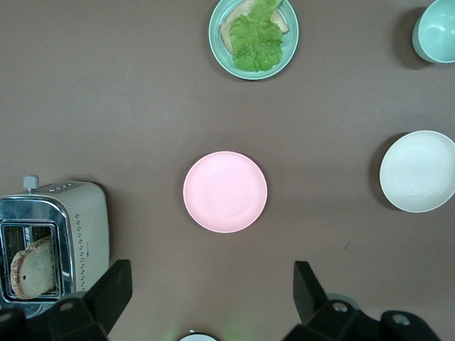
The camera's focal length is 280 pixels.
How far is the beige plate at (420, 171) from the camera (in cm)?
67.4
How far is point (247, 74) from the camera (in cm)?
61.8
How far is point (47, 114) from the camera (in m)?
0.641
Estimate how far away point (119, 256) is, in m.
0.696
